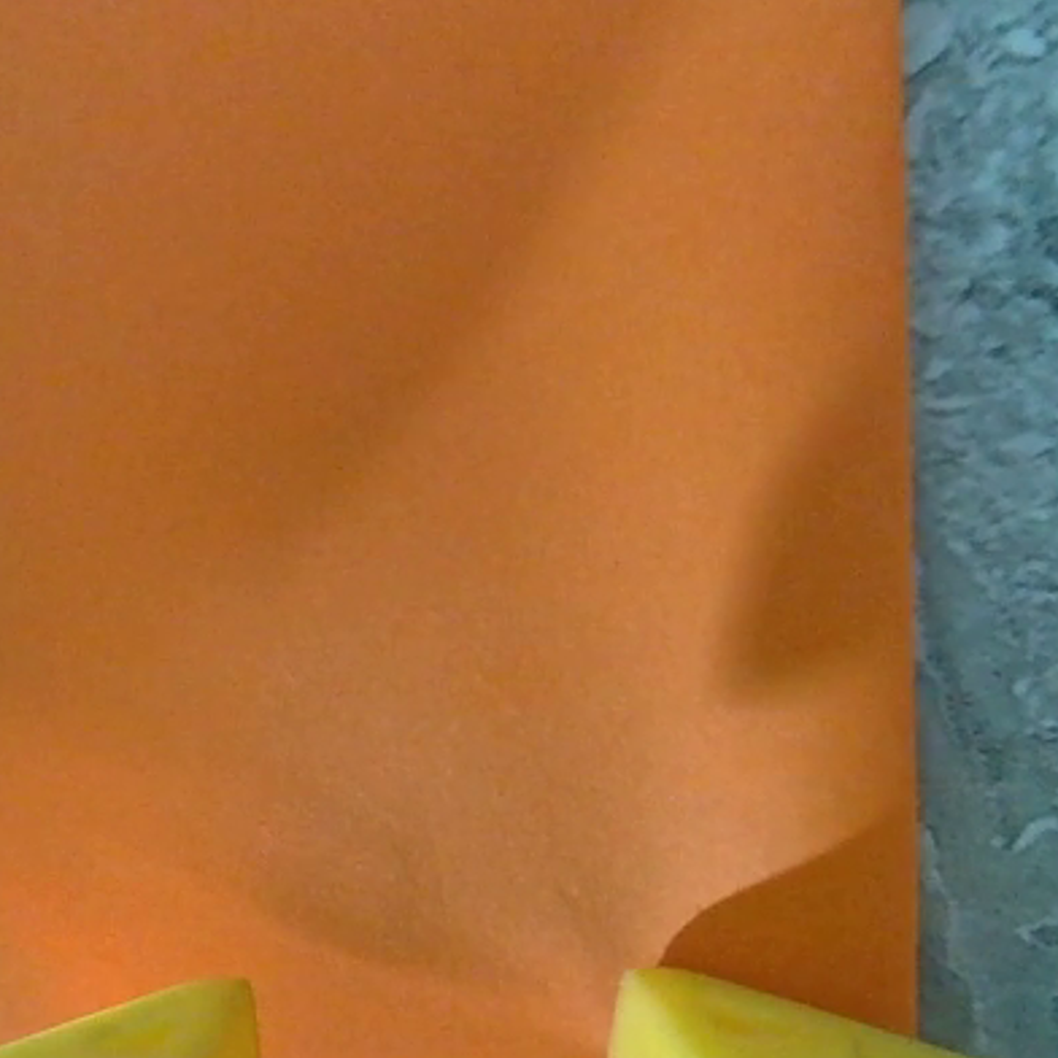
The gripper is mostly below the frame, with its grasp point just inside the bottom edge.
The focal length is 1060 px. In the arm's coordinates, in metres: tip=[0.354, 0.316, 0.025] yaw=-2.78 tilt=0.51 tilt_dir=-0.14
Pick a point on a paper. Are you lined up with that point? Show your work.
Paper: pixel (379, 462)
Going straight down, the gripper lands at: (471, 991)
Gap right in the image ~ -0.007 m
Gap up in the image ~ 0.049 m
Image right, in the arm's axes = (cos(yaw), sin(yaw)) = (cos(-2.78), sin(-2.78)) = (-0.935, -0.354)
Image up, in the arm's axes = (-sin(yaw), cos(yaw)) = (0.354, -0.935)
Move = gap right * image right + gap up * image up = -0.007 * (-0.935, -0.354) + 0.049 * (0.354, -0.935) = (0.024, -0.043) m
Target = tip + move = (0.354, 0.316) + (0.024, -0.043) = (0.378, 0.273) m
Distance to move = sqrt(0.024**2 + (-0.043)**2) = 0.049 m
Lined up (within 0.02 m)? 0.049 >= 0.02, so no
